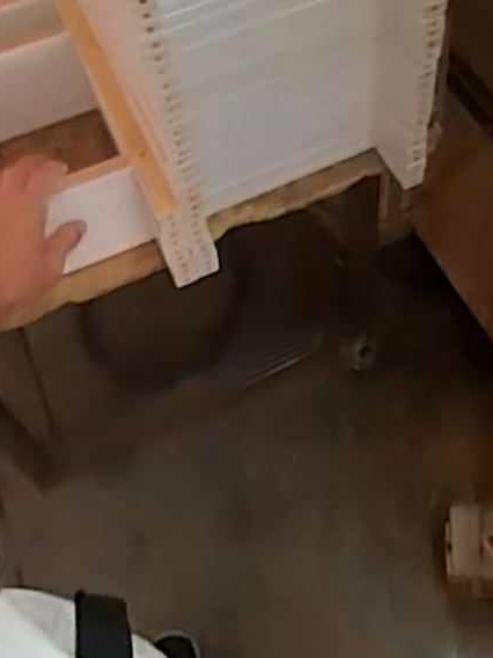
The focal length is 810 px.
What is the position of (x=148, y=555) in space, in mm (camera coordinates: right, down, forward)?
(-163, 373, 1510)

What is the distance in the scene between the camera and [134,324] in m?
1.628

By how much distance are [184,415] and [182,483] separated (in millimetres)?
120

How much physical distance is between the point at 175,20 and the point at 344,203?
3.134 feet

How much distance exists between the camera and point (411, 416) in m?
1.621

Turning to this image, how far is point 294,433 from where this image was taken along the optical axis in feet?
5.054

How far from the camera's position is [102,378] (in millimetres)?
1616

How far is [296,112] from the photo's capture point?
2.894 ft

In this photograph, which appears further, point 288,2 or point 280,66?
point 280,66

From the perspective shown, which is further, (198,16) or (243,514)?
(243,514)

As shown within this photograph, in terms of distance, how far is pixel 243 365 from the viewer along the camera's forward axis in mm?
1590

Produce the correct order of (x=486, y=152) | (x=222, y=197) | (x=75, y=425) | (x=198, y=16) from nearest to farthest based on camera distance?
1. (x=198, y=16)
2. (x=222, y=197)
3. (x=486, y=152)
4. (x=75, y=425)

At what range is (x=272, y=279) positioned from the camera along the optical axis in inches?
64.55

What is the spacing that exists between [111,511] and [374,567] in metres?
0.464

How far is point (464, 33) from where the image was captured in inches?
41.14

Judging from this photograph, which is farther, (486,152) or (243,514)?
(243,514)

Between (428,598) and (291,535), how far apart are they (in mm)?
245

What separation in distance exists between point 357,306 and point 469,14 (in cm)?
72.8

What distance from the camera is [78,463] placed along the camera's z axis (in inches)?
61.66

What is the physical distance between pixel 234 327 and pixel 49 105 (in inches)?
26.92

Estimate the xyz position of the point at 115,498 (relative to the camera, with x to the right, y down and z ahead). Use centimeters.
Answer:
(-22.9, 28.7, 154.4)

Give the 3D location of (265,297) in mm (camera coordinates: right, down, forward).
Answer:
(39, -68, 1632)

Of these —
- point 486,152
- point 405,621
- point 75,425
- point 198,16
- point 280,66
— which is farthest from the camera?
point 75,425
